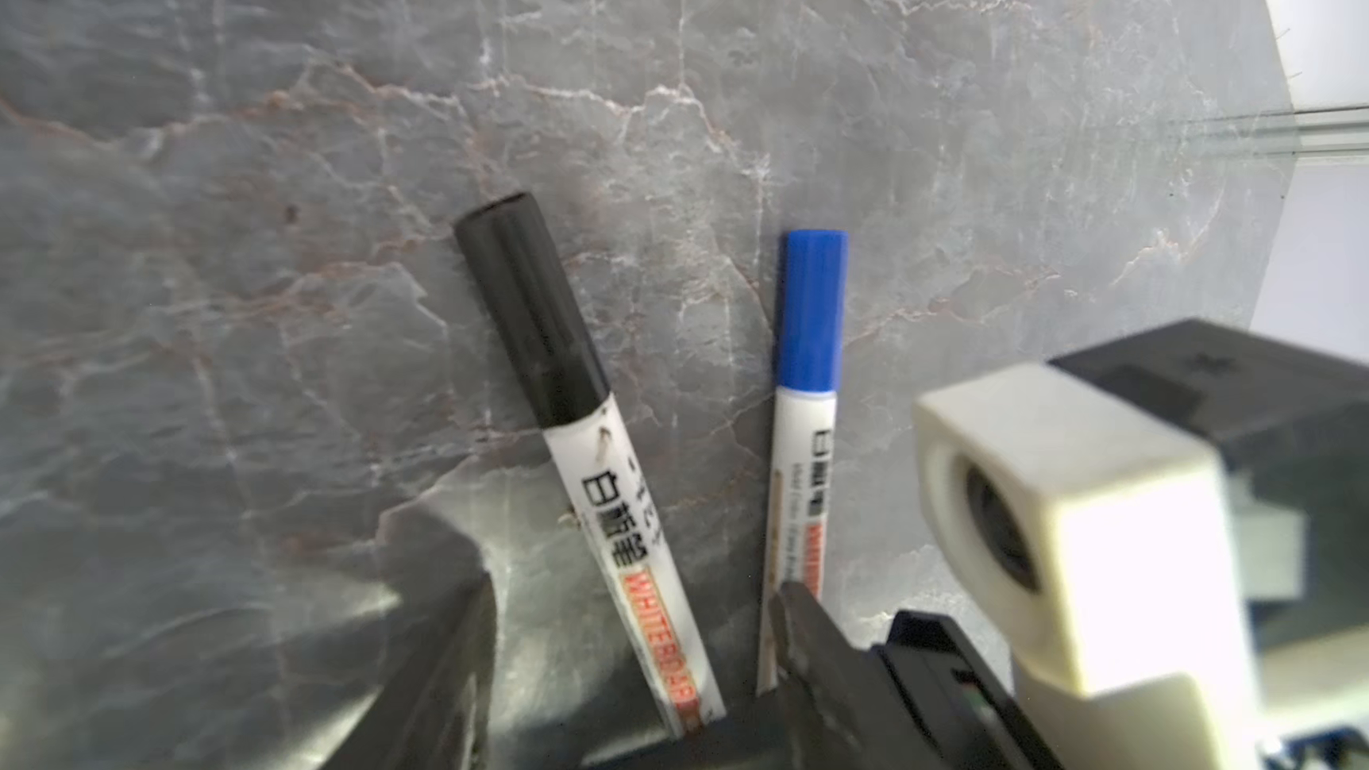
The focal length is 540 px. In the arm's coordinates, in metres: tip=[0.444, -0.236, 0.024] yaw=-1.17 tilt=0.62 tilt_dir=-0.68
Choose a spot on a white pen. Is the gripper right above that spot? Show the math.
White pen: at (619, 547)
Where the gripper would land: (568, 571)
Offset right in the image: about 0.008 m
Offset up in the image: about 0.006 m
Image right, in the arm's axes = (cos(yaw), sin(yaw)) = (cos(-1.17), sin(-1.17)) = (0.390, -0.921)
Image up, in the arm's axes = (-sin(yaw), cos(yaw)) = (0.921, 0.390)
Move = offset right * image right + offset up * image up = 0.008 * (0.390, -0.921) + 0.006 * (0.921, 0.390) = (0.009, -0.005) m
Target = tip + move = (0.444, -0.236) + (0.009, -0.005) = (0.453, -0.241) m
Length of the move = sqrt(0.009^2 + (-0.005)^2) = 0.010 m
Lined up (within 0.02 m)? 0.010 < 0.02, so yes
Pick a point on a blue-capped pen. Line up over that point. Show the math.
Blue-capped pen: at (802, 456)
Where the gripper would land: (568, 571)
Offset right in the image: about 0.055 m
Offset up in the image: about 0.015 m
Image right, in the arm's axes = (cos(yaw), sin(yaw)) = (cos(-1.17), sin(-1.17)) = (0.390, -0.921)
Image up, in the arm's axes = (-sin(yaw), cos(yaw)) = (0.921, 0.390)
Move = offset right * image right + offset up * image up = 0.055 * (0.390, -0.921) + 0.015 * (0.921, 0.390) = (0.035, -0.045) m
Target = tip + move = (0.444, -0.236) + (0.035, -0.045) = (0.479, -0.281) m
Length of the move = sqrt(0.035^2 + (-0.045)^2) = 0.057 m
Lined up before the move (within 0.02 m)? 0.057 >= 0.02, so no
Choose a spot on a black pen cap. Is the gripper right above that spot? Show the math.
Black pen cap: at (534, 307)
Where the gripper would land: (568, 571)
Offset right in the image: about -0.008 m
Offset up in the image: about 0.052 m
Image right, in the arm's axes = (cos(yaw), sin(yaw)) = (cos(-1.17), sin(-1.17)) = (0.390, -0.921)
Image up, in the arm's axes = (-sin(yaw), cos(yaw)) = (0.921, 0.390)
Move = offset right * image right + offset up * image up = -0.008 * (0.390, -0.921) + 0.052 * (0.921, 0.390) = (0.045, 0.028) m
Target = tip + move = (0.444, -0.236) + (0.045, 0.028) = (0.489, -0.208) m
Length of the move = sqrt(0.045^2 + 0.028^2) = 0.053 m
Lined up (within 0.02 m)? 0.053 >= 0.02, so no
